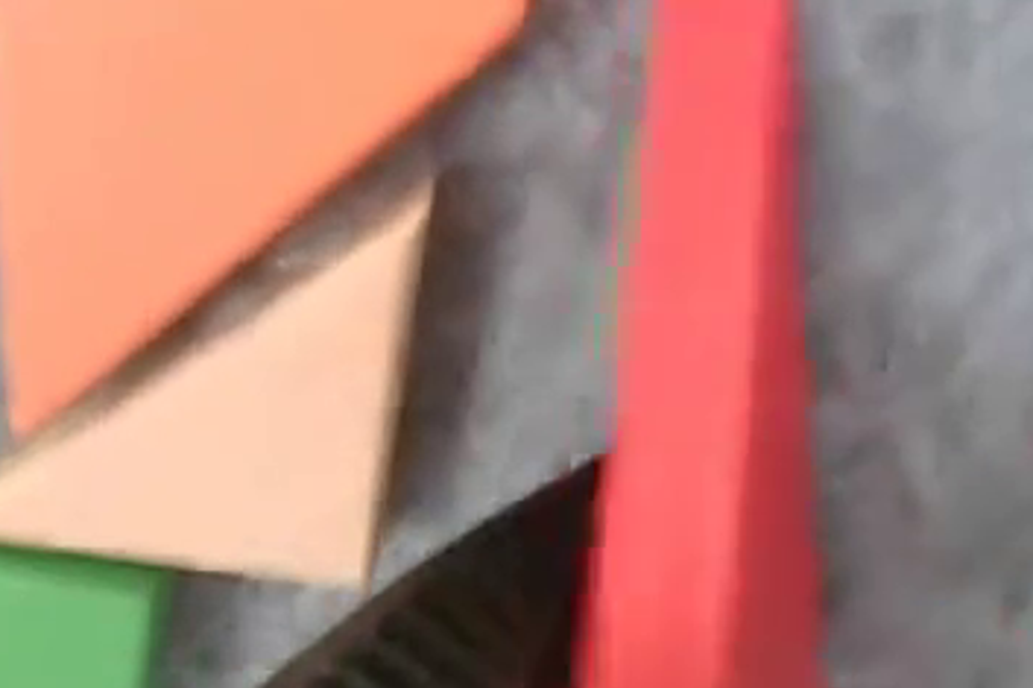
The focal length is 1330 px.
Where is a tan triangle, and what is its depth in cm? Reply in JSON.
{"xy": [241, 417], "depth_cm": 10.1}
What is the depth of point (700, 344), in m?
0.091
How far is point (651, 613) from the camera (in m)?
0.089
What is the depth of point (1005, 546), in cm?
12.0
